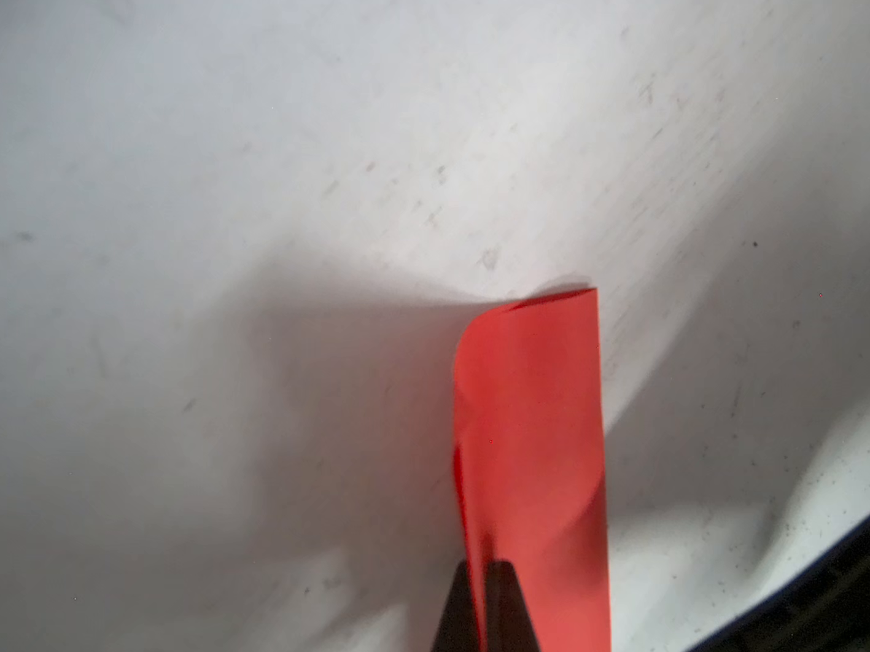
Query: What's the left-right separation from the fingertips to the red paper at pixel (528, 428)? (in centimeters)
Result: right: 0.9
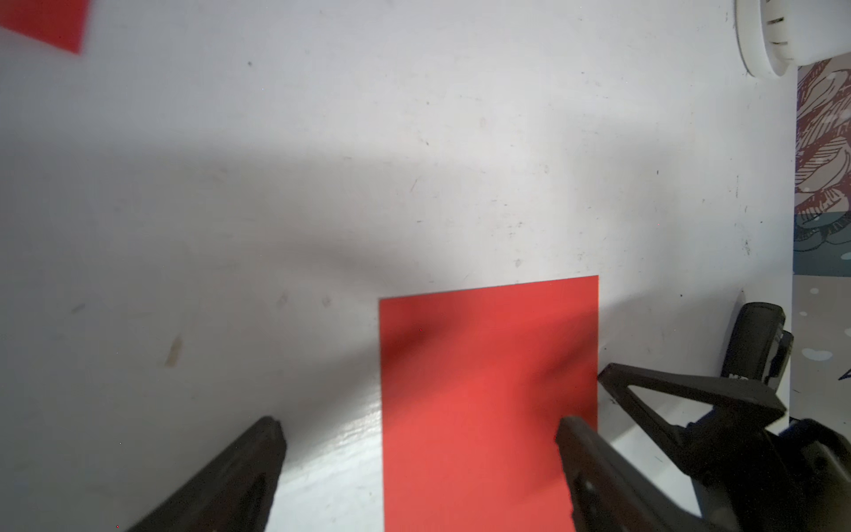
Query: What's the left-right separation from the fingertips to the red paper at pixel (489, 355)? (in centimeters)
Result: right: 3.2
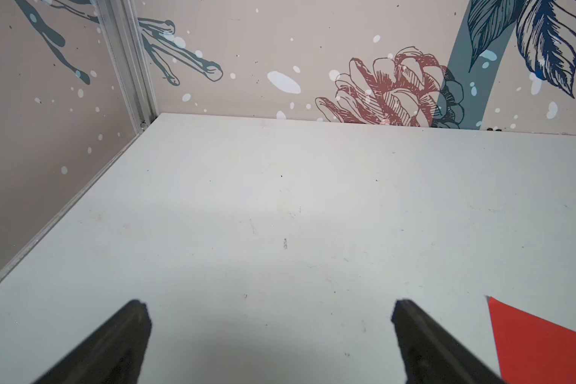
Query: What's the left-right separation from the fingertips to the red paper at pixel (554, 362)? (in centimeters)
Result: right: 19.3
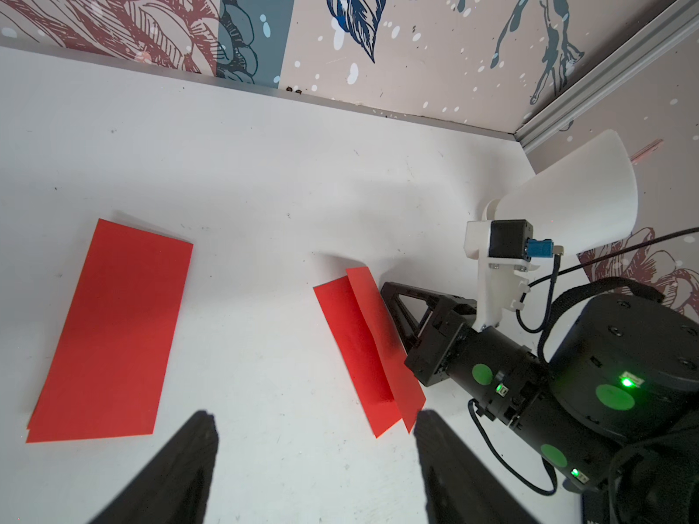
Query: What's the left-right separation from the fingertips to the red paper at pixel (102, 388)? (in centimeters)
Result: left: 15.2
